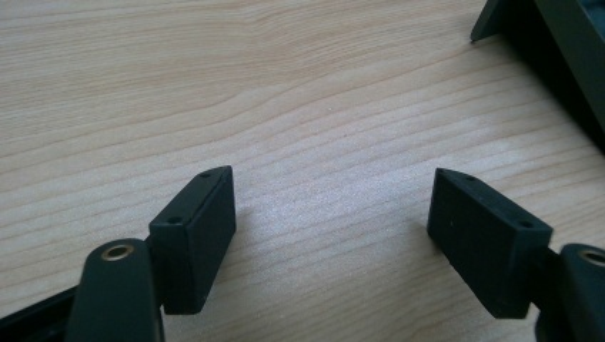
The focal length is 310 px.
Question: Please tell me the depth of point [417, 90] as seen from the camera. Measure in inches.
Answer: about 5 in

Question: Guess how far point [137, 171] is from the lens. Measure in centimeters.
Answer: about 12 cm

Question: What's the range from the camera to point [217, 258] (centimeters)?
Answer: about 8 cm

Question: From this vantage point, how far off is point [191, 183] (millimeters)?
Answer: about 82 mm

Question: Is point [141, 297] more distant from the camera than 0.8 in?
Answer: yes

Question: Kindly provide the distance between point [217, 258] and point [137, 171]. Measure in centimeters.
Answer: about 6 cm

